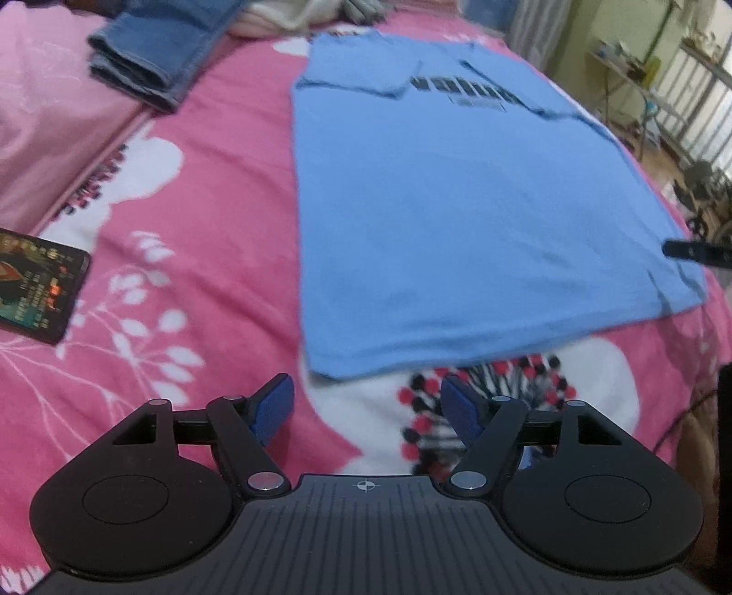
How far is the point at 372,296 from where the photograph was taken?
197 millimetres

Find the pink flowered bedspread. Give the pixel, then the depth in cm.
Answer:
(206, 256), 19.5 cm

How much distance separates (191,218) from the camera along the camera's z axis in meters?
0.211

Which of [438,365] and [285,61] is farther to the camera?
[285,61]

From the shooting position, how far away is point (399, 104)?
32.5cm

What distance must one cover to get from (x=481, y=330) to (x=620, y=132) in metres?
2.503

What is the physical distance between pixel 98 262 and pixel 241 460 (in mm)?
209

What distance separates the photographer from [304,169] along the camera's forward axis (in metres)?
0.245

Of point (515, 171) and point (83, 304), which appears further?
point (515, 171)

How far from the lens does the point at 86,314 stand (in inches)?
6.52

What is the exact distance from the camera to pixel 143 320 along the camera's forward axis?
6.67 inches

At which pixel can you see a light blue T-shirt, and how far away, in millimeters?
(462,220), 240 millimeters

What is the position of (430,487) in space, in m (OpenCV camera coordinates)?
(0.013, 0.037, 0.061)

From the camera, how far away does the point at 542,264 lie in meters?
0.230

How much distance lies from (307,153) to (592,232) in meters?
0.264

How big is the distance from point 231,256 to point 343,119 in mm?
182

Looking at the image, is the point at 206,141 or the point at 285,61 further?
the point at 285,61

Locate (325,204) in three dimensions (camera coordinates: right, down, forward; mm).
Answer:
(-28, -67, 228)

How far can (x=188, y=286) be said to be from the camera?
0.178m
